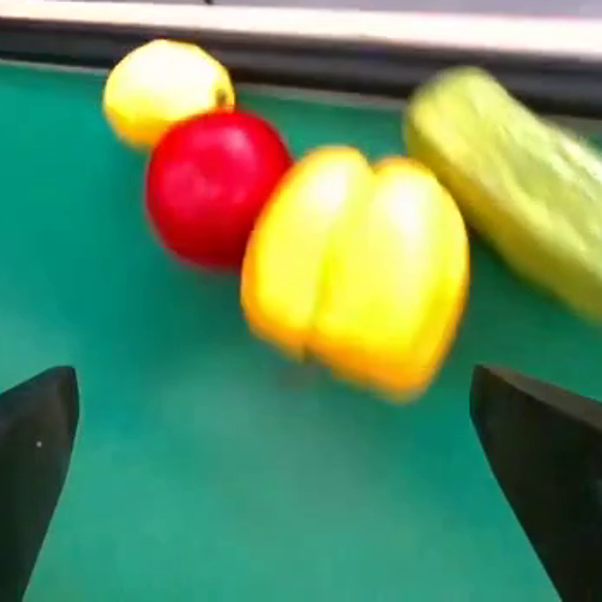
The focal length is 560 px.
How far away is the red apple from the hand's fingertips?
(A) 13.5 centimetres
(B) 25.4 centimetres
(A)

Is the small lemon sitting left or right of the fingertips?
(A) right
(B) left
(B)

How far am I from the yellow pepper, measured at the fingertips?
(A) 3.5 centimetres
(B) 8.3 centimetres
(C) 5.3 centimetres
(B)

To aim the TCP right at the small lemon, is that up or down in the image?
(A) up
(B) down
(A)

